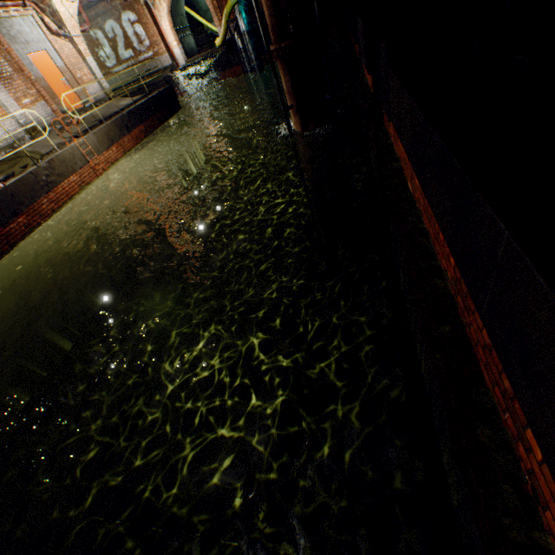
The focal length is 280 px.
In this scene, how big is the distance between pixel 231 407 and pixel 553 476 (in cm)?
660

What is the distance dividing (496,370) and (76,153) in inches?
492

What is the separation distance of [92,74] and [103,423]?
15.6m

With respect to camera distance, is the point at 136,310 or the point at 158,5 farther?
the point at 158,5

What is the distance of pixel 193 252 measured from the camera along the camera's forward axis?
1204 centimetres

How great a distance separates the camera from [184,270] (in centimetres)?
1127

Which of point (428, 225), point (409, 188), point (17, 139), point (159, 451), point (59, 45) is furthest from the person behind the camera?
point (59, 45)

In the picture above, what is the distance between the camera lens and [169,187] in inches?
563

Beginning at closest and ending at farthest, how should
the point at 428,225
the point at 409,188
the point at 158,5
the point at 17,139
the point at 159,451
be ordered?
the point at 428,225, the point at 409,188, the point at 159,451, the point at 17,139, the point at 158,5

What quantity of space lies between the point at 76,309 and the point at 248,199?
909 cm

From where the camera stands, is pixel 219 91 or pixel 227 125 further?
pixel 227 125

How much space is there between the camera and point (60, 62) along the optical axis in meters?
11.8

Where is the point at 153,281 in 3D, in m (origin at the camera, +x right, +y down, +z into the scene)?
(-4.90, 0.15, 10.94)

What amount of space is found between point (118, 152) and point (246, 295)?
27.0 ft

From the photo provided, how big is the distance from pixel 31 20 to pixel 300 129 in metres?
12.9

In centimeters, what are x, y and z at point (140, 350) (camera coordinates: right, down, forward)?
(-437, 233, 882)

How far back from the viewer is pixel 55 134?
35.9 ft

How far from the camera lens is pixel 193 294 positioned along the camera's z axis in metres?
10.3

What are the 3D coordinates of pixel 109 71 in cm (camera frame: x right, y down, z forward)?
(-1302, -1598, 2153)

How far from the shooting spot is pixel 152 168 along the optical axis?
13.2 metres

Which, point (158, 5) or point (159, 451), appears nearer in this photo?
point (159, 451)

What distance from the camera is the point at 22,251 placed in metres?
7.82

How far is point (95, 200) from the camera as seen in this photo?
33.4 feet
